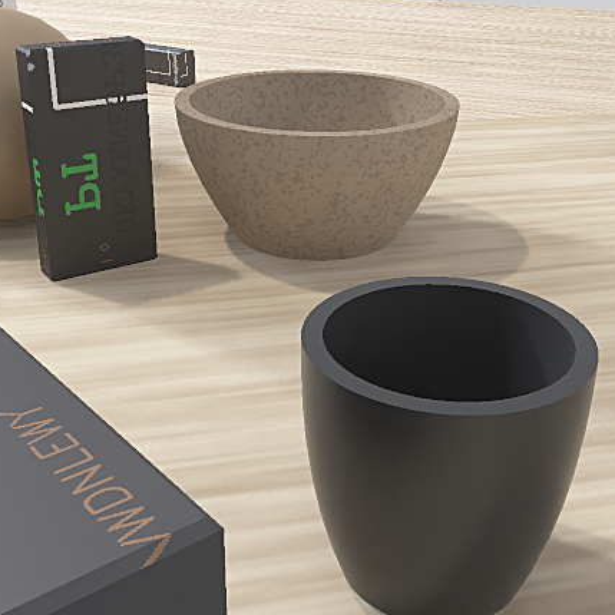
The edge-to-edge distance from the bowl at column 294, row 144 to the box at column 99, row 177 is 0.4 inches.
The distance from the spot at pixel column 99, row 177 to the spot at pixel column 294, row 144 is 2.2 inches.
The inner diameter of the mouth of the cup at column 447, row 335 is 1.5 inches.
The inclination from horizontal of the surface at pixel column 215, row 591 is 90 degrees.
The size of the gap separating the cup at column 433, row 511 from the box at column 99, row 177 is 4.8 inches.
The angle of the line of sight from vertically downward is 64 degrees.
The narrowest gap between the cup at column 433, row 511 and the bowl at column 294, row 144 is 3.6 inches.
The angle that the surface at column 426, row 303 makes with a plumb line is 0 degrees.
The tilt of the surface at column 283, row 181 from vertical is 18 degrees.
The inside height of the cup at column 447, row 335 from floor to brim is 1.6 inches.
